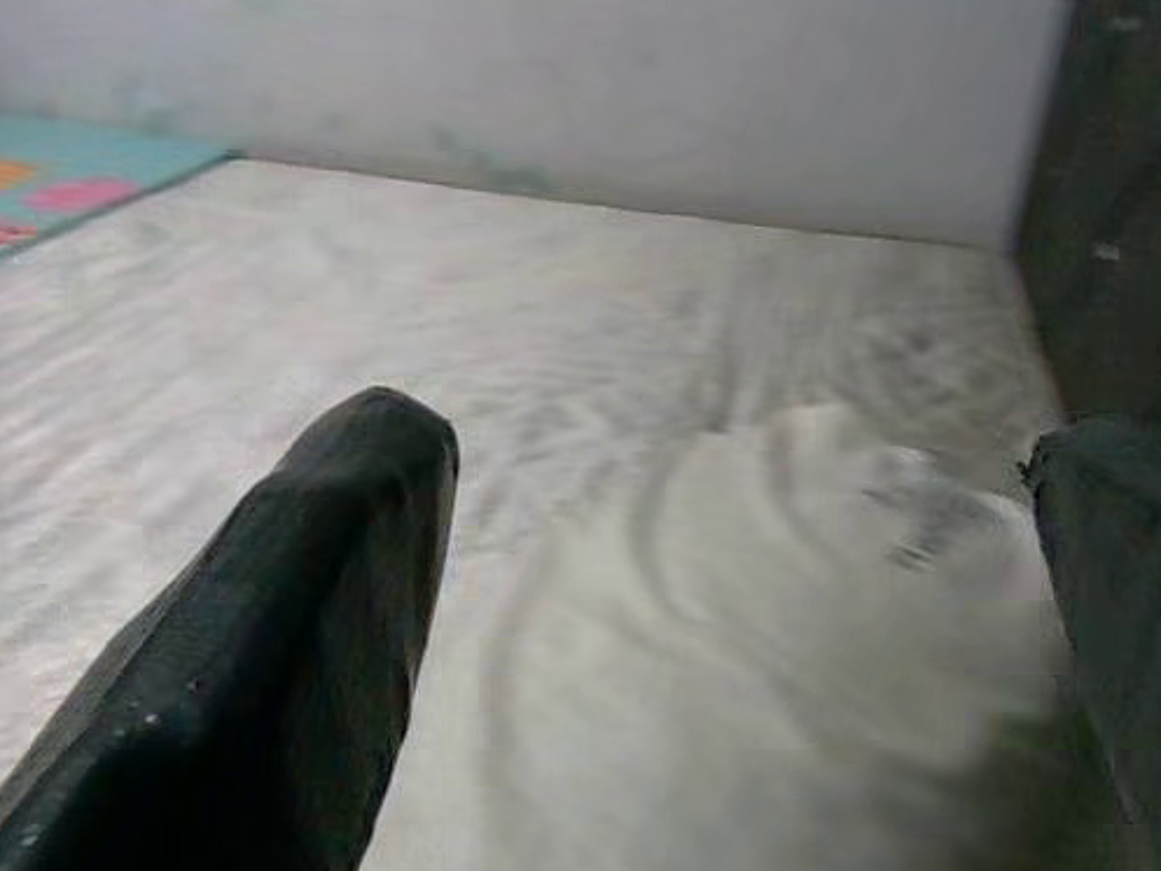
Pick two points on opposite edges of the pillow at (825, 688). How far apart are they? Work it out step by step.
Actual span ≈ 31.2 cm
Edges: (447, 688), (1059, 688)
Apparent span = 1059 - 447 = 612 px
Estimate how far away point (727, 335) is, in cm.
107.6
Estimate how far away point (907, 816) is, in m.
0.413
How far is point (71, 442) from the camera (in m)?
0.836
